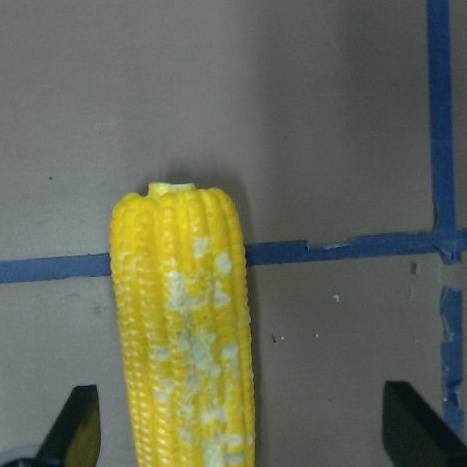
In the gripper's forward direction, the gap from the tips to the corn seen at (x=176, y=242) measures 0.6 centimeters.
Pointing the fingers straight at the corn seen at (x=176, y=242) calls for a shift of 2.1 centimeters left and 5.2 centimeters up.
